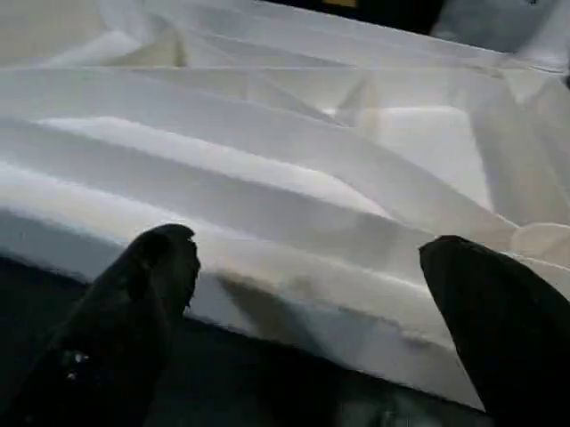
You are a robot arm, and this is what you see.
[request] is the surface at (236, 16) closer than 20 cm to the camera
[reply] Nope
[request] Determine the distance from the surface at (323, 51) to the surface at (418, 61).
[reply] 8.8 cm
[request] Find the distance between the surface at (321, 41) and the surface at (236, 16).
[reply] 8.4 cm
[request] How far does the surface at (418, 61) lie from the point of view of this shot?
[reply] 32.3 cm
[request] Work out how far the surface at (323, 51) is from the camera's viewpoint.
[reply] 32.9 cm
